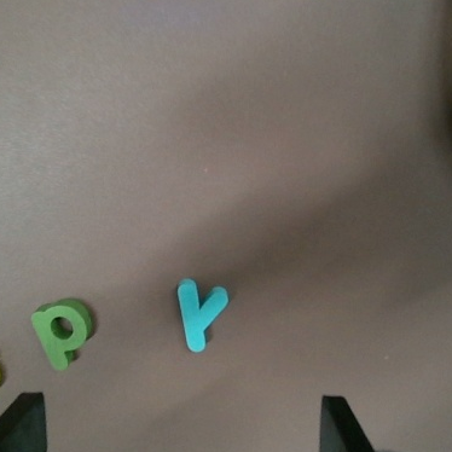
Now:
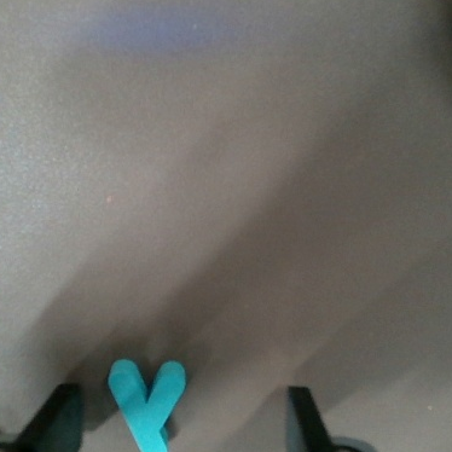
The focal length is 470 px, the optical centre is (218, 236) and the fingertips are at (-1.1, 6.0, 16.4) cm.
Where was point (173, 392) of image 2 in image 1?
[218, 306]
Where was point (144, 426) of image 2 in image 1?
[194, 325]
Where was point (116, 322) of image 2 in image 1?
[190, 252]
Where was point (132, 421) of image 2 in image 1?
[186, 320]
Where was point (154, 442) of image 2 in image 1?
[197, 338]
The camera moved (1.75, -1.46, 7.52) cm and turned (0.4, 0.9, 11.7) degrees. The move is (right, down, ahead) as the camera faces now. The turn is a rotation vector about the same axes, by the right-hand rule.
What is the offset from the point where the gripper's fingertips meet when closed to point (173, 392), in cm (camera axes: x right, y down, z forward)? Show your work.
Match in image 1: (218, 306)
Lens distortion: small
Corrected for the turn = (218, 306) rotated by (-0.4, -0.9, -11.7) degrees = (225, 309)
Parallax in y = 309 − 392 = -83 px
Pixels from centre = 309 − 236 = 73 px
Depth = (focal length × move down − pixels from centre × move ahead) / parallax = (470 × (-1.46) − 73 × 7.52) / (-83) = (-686.2 − 548.96) / (-83) = -1235.16 / (-83) = 14.9 cm
Right of the camera = (x − centre x) × depth / focal length = (173 − 218) × 14.9 / 470 = -1.4 cm
Down from the camera = (y − centre y) × depth / focal length = (392 − 236) × 14.9 / 470 = 4.9 cm
Offset = (right, down, depth) − fingertips = (-1.4, 4.9, 14.9) − (-1.1, 6.0, 16.4) = (-0.3, -1.1, -1.5) cm
Between the fingers? maybe
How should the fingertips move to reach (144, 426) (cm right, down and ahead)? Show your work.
Match in image 1: (194, 325)
Lens distortion: small
Corrected for the turn = (194, 325) rotated by (-0.4, -0.9, -11.7) degrees = (206, 332)
Parallax in y = 332 − 426 = -94 px
Pixels from centre = 332 − 236 = 96 px
Depth = (focal length × move down − pixels from centre × move ahead) / parallax = (470 × (-1.46) − 96 × 7.52) / (-94) = (-686.2 − 721.92) / (-94) = -1408.12 / (-94) = 15.0 cm
Right of the camera = (x − centre x) × depth / focal length = (144 − 218) × 15.0 / 470 = -2.4 cm
Down from the camera = (y − centre y) × depth / focal length = (426 − 236) × 15.0 / 470 = 6.1 cm
Offset = (right, down, depth) − fingertips = (-2.4, 6.1, 15.0) − (-1.1, 6.0, 16.4) = (-1.3, 0.1, -1.4) cm
Between the fingers? yes
